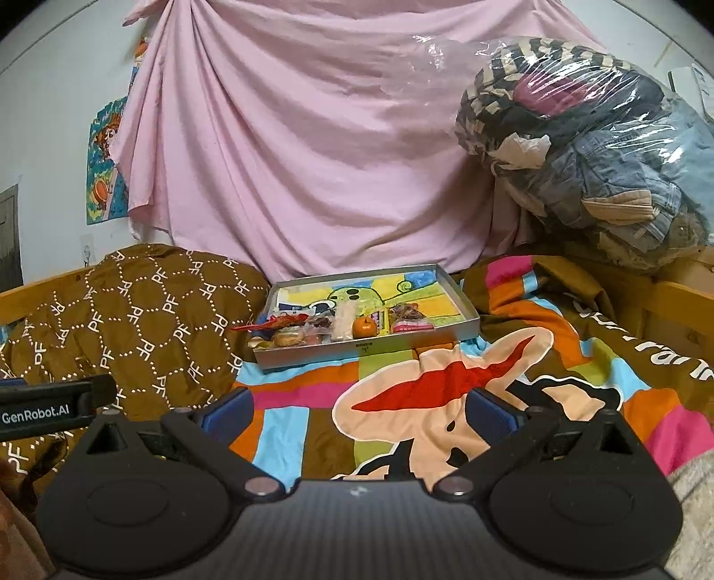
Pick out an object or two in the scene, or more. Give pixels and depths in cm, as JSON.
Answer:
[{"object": "pink draped sheet", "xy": [303, 147], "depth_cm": 65.6}, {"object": "red wrapper", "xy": [272, 322], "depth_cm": 52.2}, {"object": "long pale wrapped bar", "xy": [343, 318], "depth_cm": 52.9}, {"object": "small orange fruit", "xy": [364, 329], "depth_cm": 48.1}]

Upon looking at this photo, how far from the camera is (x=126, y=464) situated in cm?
5.2

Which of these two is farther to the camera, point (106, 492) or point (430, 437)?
point (430, 437)

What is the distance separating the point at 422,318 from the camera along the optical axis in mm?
504

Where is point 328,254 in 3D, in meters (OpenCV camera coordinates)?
(-0.065, -0.117, 0.688)

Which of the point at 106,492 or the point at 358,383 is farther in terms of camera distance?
the point at 358,383

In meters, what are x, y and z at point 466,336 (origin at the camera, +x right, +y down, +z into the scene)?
(0.164, 0.041, 0.489)

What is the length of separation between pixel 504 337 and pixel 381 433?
0.225m

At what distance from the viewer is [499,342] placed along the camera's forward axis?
1.490 feet

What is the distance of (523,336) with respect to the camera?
42.2 cm

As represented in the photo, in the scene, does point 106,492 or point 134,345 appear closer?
point 106,492

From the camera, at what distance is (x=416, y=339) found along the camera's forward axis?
48.3cm

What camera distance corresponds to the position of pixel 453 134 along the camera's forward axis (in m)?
0.569

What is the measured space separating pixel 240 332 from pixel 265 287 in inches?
5.22

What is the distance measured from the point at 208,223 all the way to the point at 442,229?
1.699 ft

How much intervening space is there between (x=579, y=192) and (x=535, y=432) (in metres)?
0.484

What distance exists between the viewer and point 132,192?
622mm

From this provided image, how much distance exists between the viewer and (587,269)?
0.516 m
